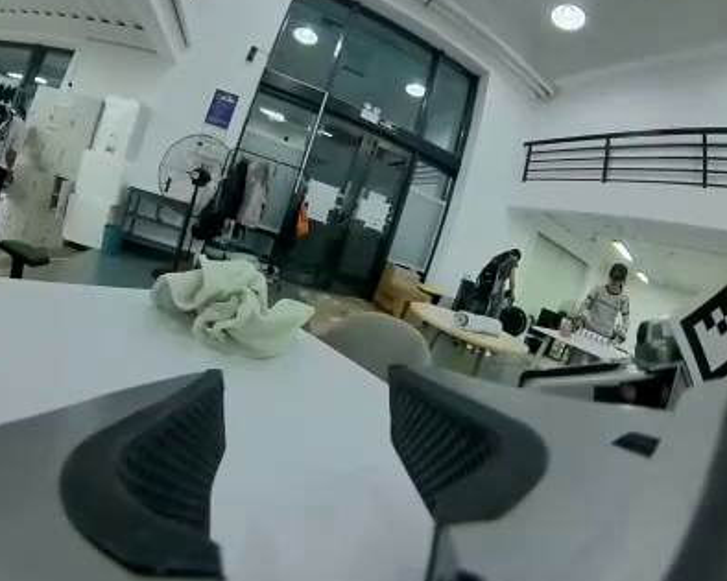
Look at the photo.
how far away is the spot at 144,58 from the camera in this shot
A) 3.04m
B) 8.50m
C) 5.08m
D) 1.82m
D
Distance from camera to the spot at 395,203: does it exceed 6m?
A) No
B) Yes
A
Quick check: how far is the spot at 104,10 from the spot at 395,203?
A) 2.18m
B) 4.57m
B
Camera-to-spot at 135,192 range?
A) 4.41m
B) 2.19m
B
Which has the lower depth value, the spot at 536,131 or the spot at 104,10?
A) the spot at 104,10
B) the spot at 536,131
A
